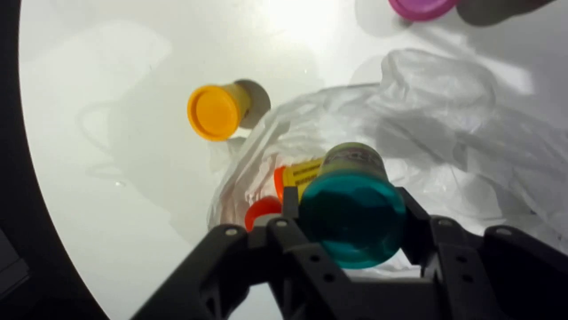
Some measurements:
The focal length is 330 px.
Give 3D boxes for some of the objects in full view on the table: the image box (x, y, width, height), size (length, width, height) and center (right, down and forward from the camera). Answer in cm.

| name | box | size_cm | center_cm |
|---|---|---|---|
| orange lid container | [187, 84, 64, 57] | [5.0, 4.9, 5.4] | [-5.6, -5.2, 31.9] |

